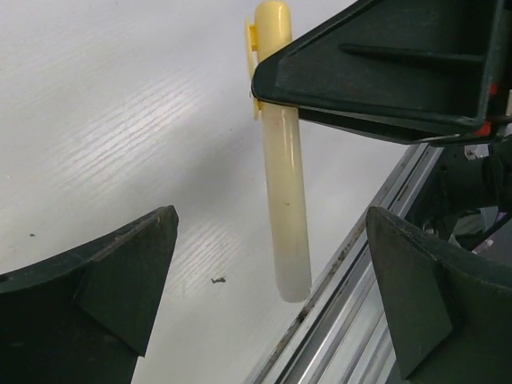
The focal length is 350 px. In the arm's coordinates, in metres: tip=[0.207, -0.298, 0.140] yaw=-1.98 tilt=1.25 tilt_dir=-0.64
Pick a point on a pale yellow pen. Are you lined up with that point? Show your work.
Pale yellow pen: pixel (287, 206)
Spot straight below the gripper: (271, 212)
Error right in the image: about -0.004 m
Error up in the image: about -0.001 m
Image right, in the arm's axes = (cos(yaw), sin(yaw)) = (cos(-1.98), sin(-1.98)) = (-0.398, -0.917)
Image up, in the arm's axes = (-sin(yaw), cos(yaw)) = (0.917, -0.398)
Move = error right * image right + error up * image up = -0.004 * (-0.398, -0.917) + (-0.001) * (0.917, -0.398) = (0.001, 0.004) m
Goal = tip + move = (0.207, -0.298) + (0.001, 0.004) = (0.208, -0.294) m
Length of the move = sqrt(0.001^2 + 0.004^2) = 0.004 m
Lined up (within 0.02 m)? 0.004 < 0.02, so yes
